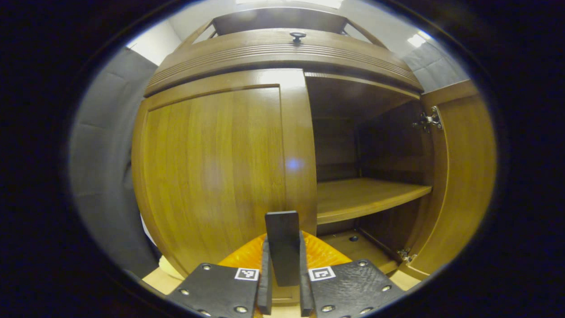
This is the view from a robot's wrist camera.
Determine the distance from the surface at [268, 141] to the surface at [235, 64]. Roughly is fine.
Answer: ~14 centimetres
Length of the straight line joining the surface at [314, 60] and the surface at [329, 56]? Roughly is fine.
Answer: Best guess: 3 centimetres.
depth from camera for the surface at [235, 64]
Roughly is fine.
Answer: 16 centimetres, roughly.
In this picture, how far from the camera is the surface at [329, 56]? Roughly is fine.
Answer: Its depth is about 17 centimetres.
Which of the two, the surface at [321, 157] or the surface at [220, 159], is further from the camera?
Answer: The surface at [321, 157] is more distant.
